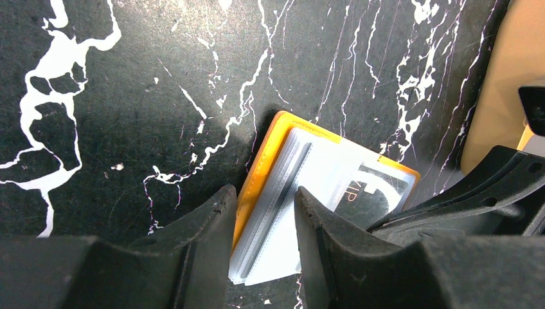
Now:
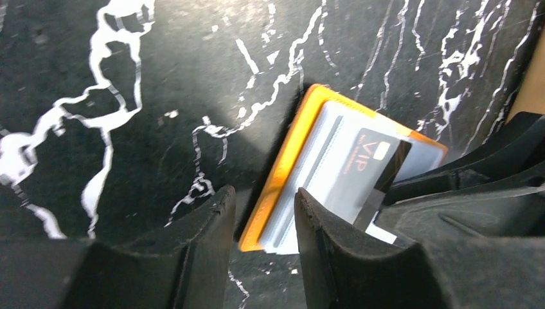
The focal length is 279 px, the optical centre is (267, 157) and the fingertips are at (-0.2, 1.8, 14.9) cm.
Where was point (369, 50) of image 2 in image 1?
[323, 84]
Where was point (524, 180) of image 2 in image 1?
[481, 201]
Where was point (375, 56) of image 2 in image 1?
[329, 89]
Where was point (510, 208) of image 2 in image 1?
[473, 224]
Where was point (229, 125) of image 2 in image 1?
[181, 171]
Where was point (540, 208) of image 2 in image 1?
[497, 223]
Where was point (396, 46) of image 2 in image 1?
[349, 77]
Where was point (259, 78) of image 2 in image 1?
[209, 122]
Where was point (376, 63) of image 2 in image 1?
[331, 95]
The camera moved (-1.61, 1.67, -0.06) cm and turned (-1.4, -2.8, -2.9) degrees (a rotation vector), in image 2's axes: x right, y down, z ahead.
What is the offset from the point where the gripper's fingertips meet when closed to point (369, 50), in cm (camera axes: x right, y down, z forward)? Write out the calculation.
Same point in image 1: (323, 84)
Lens distortion: small
Corrected for the turn = (323, 84) rotated by (1.4, 2.8, 2.9) degrees = (342, 79)
Shift in y = 79 − 50 = 29 px
Pixels from centre = 79 − 157 = -78 px
Depth = (focal length × move down − pixels from centre × move ahead) ÷ shift = (279 × 1.67 − (-78) × (-0.06)) ÷ 29 = (465.93 − 4.68) ÷ 29 = 461.25 ÷ 29 = 15.9 cm
Right of the camera = (x − centre x) × depth ÷ focal length = (369 − 267) × 15.9 ÷ 279 = 5.8 cm
Down from the camera = (y − centre y) × depth ÷ focal length = (50 − 157) × 15.9 ÷ 279 = -6.1 cm
Offset = (right, down, depth) − fingertips = (5.8, -6.1, 15.9) − (-0.2, 1.8, 14.9) = (6.0, -7.9, 1.0) cm
Is that point where the fingertips would close? no
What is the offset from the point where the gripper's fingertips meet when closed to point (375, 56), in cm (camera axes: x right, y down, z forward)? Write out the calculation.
Same point in image 1: (329, 89)
Lens distortion: small
Corrected for the turn = (329, 89) rotated by (1.4, 2.8, 2.9) degrees = (348, 84)
Shift in y = 84 − 56 = 28 px
Pixels from centre = 84 − 157 = -73 px
Depth = (focal length × move down − pixels from centre × move ahead) ÷ shift = (279 × 1.67 − (-73) × (-0.06)) ÷ 28 = (465.93 − 4.38) ÷ 28 = 461.55 ÷ 28 = 16.5 cm
Right of the camera = (x − centre x) × depth ÷ focal length = (375 − 267) × 16.5 ÷ 279 = 6.4 cm
Down from the camera = (y − centre y) × depth ÷ focal length = (56 − 157) × 16.5 ÷ 279 = -6.0 cm
Offset = (right, down, depth) − fingertips = (6.4, -6.0, 16.5) − (-0.2, 1.8, 14.9) = (6.6, -7.8, 1.6) cm
Is that point where the fingertips would close? no
